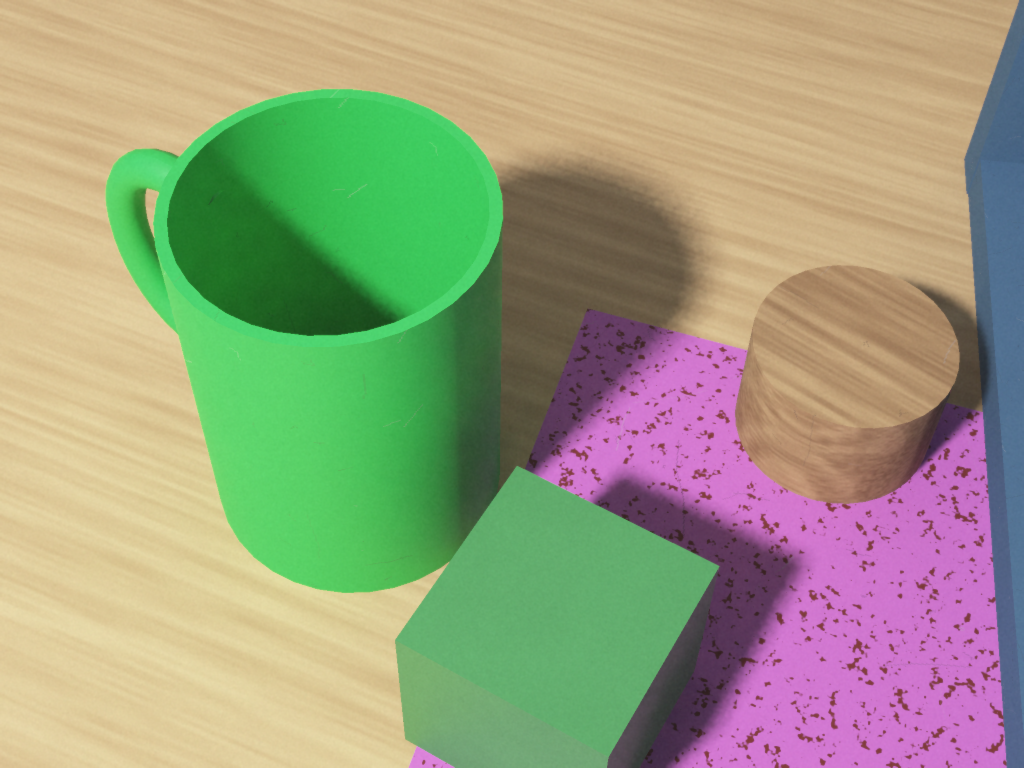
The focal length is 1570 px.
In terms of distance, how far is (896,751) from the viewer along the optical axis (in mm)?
388

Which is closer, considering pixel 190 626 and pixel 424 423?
pixel 424 423

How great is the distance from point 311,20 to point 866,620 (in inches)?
11.15

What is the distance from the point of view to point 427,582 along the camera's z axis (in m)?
0.415

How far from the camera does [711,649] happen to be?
1.326 feet

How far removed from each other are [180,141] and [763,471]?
21.8 centimetres

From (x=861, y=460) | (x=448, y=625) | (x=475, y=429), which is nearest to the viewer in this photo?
(x=448, y=625)

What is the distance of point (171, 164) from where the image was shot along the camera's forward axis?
376 mm

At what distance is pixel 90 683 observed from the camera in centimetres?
39.6

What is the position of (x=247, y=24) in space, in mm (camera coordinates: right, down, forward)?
(-92, -125, 544)

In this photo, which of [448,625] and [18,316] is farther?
[18,316]

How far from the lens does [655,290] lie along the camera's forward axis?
0.475 metres

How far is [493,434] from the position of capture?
1.318 feet

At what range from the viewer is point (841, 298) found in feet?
1.400

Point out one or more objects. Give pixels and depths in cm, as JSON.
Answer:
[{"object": "block", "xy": [552, 637], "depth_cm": 34.6}]

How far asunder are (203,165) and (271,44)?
18.5 centimetres

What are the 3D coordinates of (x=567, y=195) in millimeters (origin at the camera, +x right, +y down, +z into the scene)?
(18, -60, 498)

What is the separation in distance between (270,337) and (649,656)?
10.8cm
